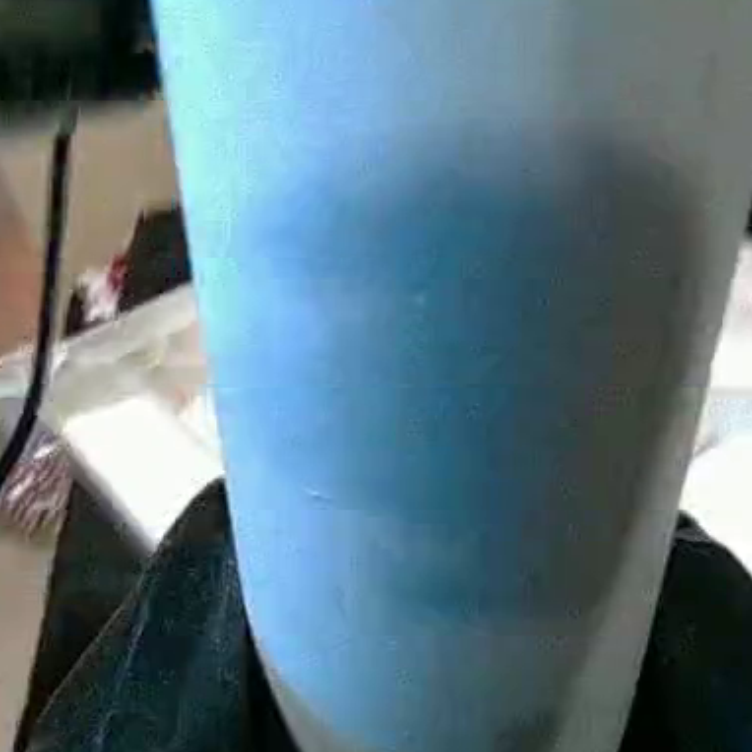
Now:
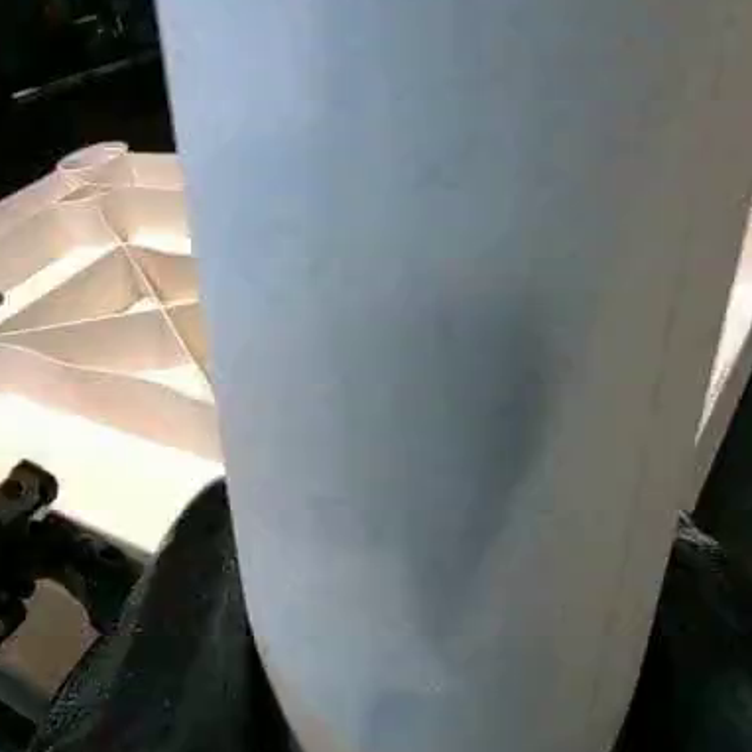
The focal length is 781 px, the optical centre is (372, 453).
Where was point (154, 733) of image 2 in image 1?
on the gripper
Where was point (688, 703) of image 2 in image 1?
on the gripper
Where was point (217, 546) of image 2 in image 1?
on the gripper
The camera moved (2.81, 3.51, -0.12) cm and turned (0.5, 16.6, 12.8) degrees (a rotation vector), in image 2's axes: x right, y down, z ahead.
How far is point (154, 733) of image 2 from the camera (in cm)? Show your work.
Match in image 1: it moves with the camera, so can't triangulate
Depth ≈ 5.9 cm
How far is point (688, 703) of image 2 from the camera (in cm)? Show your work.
Match in image 1: it moves with the camera, so can't triangulate
Depth ≈ 6.8 cm
